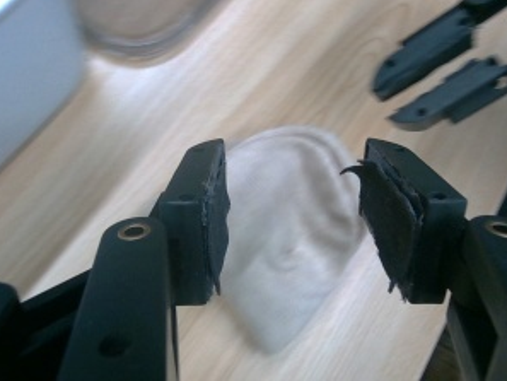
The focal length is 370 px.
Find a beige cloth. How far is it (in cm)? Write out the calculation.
Position in the image: (296, 228)
Edges: (288, 342), (299, 127)
Span in the image = sqrt((299 - 288)**2 + (342 - 127)**2) = 215 px
True span ~ 10.8 cm
Depth = focal length * true span / span in the image = 370 * 10.8 / 215 = 18.6 cm
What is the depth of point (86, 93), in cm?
18.4
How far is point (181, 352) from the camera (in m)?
0.165
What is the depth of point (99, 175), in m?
0.176
